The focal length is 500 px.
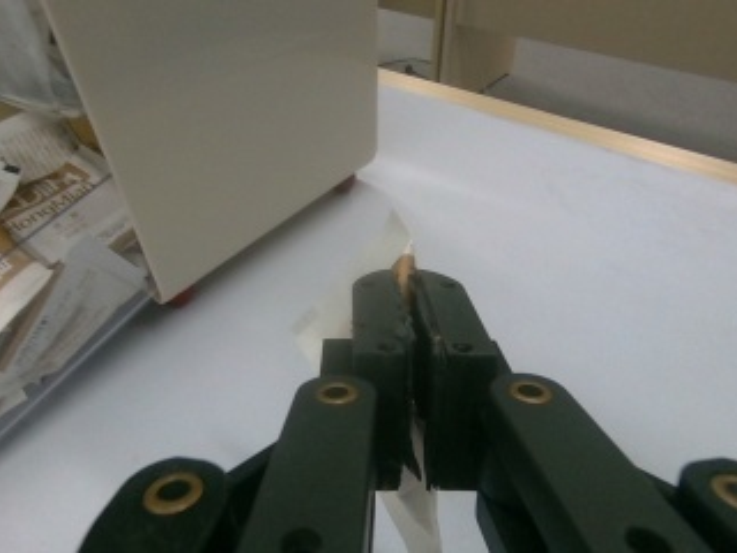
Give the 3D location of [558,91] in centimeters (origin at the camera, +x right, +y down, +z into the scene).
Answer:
(72.7, -71.0, 192.8)

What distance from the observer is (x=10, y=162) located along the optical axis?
0.22m

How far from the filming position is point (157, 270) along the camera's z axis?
20.3 centimetres

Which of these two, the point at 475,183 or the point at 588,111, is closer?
the point at 475,183

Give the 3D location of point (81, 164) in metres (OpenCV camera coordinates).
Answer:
(-0.124, -0.048, 0.213)

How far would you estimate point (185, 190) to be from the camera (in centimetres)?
19.8

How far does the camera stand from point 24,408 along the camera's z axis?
18.3 cm

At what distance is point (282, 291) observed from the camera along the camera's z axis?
9.69 inches

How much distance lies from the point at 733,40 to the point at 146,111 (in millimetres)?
1427

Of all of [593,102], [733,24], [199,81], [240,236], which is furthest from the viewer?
[593,102]

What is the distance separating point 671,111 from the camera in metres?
1.75

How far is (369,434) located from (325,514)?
1.4 cm

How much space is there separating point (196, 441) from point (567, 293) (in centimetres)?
18.1

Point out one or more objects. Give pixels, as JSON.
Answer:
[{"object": "thin white paper sachet", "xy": [342, 305]}]

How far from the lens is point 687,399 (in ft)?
0.67

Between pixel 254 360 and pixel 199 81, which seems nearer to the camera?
pixel 199 81

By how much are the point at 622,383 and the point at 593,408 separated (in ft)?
0.07

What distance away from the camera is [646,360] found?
0.715ft
